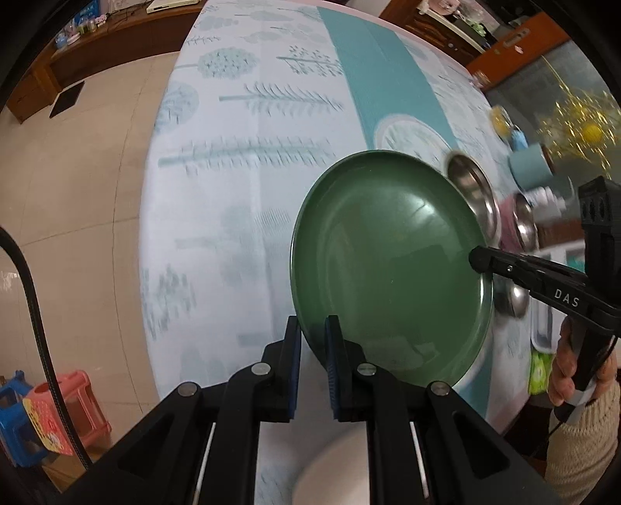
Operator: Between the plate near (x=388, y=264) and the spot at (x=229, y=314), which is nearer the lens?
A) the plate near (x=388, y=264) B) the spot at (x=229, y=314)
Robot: A) the plate near (x=388, y=264)
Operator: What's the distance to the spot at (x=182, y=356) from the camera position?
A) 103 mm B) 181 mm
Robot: B) 181 mm
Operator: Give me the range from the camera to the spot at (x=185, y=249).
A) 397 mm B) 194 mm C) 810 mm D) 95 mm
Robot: B) 194 mm
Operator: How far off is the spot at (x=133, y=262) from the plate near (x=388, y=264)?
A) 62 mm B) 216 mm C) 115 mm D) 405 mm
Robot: B) 216 mm
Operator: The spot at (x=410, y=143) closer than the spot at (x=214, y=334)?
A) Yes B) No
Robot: B) No
